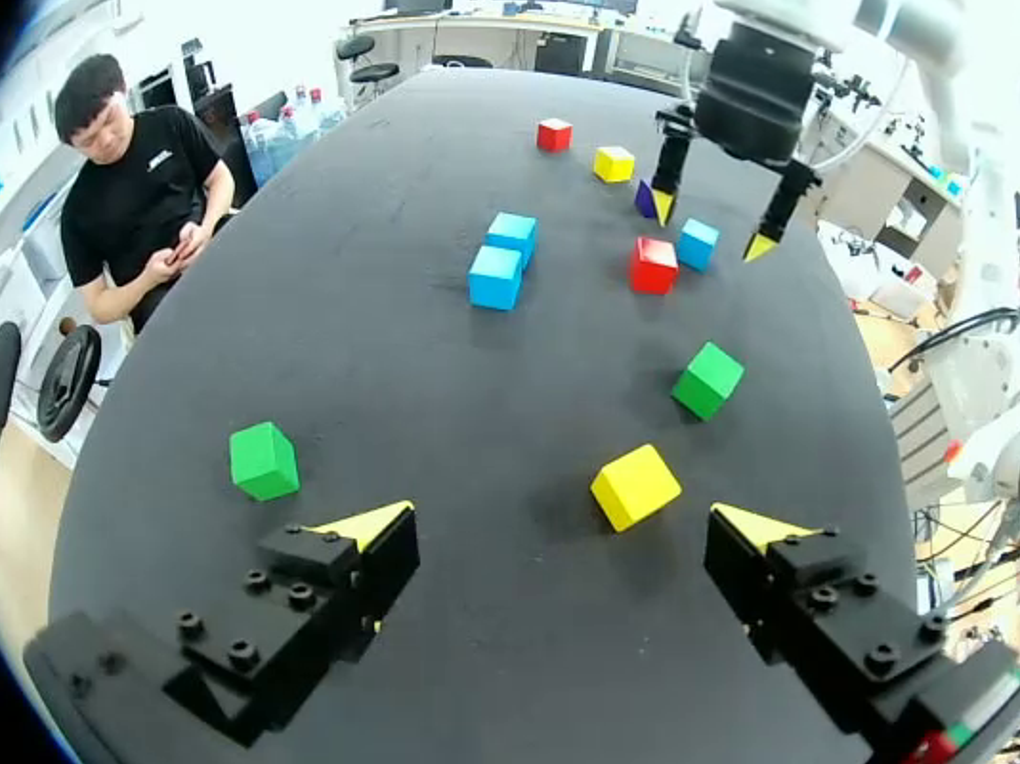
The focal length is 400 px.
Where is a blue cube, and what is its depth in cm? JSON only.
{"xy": [493, 274], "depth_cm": 25.4}
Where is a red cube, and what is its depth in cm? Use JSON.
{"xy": [654, 260], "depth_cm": 28.2}
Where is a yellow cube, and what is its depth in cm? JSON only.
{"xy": [633, 484], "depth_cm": 18.3}
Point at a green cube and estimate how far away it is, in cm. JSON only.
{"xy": [260, 449], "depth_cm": 16.3}
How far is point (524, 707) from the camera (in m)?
0.136
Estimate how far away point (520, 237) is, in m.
0.280
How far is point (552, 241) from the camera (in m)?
0.328
